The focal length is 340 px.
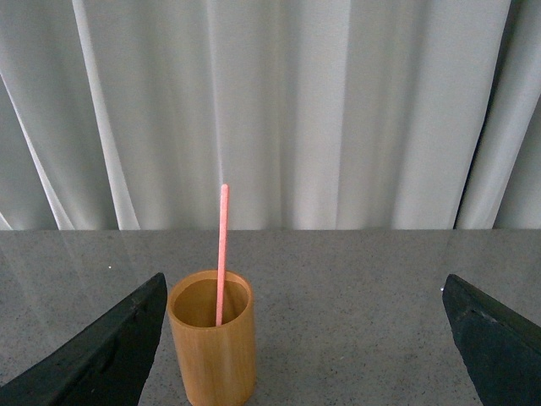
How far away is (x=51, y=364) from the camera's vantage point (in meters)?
0.065

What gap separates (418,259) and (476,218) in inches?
6.68

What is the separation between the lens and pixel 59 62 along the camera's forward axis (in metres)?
0.527

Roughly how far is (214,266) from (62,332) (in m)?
0.226

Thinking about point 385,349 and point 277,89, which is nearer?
point 385,349

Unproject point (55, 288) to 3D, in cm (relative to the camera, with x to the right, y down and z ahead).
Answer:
(-33.7, 12.6, 52.0)

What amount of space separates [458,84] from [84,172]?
65.1 centimetres

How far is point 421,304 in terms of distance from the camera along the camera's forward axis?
47.7 centimetres

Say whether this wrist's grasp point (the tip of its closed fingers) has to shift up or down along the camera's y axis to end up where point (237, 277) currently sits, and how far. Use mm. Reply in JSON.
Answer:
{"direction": "down", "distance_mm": 49}

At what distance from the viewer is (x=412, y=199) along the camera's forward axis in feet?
2.043

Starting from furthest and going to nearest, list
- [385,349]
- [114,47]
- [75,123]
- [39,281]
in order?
[75,123] > [39,281] > [114,47] > [385,349]

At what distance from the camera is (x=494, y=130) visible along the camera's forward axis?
0.556 m

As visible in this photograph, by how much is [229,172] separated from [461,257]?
426 mm

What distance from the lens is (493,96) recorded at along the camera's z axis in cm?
54.6

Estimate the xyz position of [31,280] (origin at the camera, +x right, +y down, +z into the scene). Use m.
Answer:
(-0.386, 0.118, 0.537)

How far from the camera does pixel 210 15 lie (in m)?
0.463

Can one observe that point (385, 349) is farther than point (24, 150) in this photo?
No

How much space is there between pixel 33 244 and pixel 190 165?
327mm

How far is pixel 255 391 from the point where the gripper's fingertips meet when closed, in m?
0.326

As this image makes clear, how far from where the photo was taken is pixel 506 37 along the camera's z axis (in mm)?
507

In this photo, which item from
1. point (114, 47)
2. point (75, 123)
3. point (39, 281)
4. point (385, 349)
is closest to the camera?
point (385, 349)

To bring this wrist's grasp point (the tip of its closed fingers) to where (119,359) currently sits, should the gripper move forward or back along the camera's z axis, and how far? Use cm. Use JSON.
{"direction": "back", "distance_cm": 2.4}

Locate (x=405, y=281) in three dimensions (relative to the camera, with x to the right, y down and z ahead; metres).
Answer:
(0.208, 0.115, 0.520)

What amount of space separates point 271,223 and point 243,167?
0.448 ft

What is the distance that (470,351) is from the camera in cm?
8.7

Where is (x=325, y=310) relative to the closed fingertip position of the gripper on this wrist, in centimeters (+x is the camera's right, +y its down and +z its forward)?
(6.9, 12.2, 36.9)
